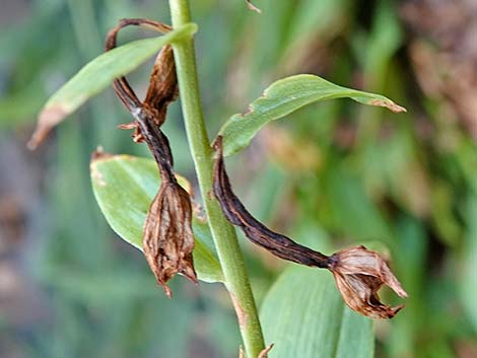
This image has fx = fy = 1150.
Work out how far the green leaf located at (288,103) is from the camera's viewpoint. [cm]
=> Approximately 20.1 cm.
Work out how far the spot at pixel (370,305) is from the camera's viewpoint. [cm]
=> Approximately 19.5 cm.
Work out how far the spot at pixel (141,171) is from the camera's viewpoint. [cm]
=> Approximately 24.4 cm.
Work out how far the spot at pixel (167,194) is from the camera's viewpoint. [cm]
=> Approximately 19.2 cm.
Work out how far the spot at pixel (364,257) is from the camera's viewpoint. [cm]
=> Approximately 19.5 cm.
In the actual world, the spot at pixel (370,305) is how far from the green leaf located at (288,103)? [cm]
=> I get 3.8 cm.
